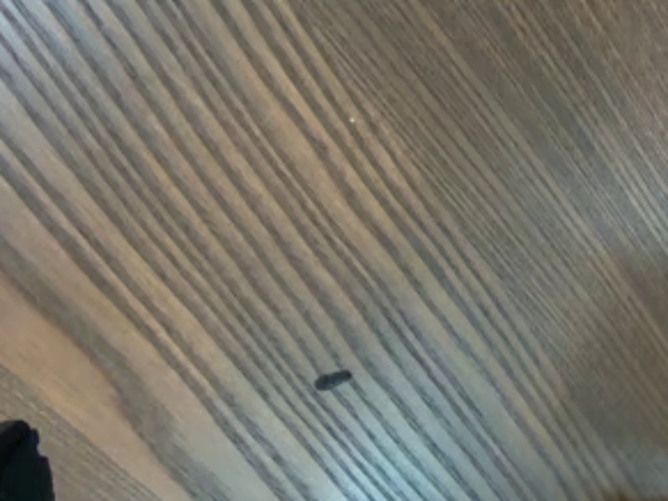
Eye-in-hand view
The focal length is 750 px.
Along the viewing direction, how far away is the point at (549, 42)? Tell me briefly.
I'd estimate 19.4 cm.
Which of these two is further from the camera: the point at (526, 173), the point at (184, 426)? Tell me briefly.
The point at (184, 426), I'd say.
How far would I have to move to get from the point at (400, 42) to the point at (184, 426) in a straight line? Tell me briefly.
Close to 15.3 cm.
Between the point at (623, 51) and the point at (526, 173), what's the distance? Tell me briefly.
Approximately 4.4 cm.
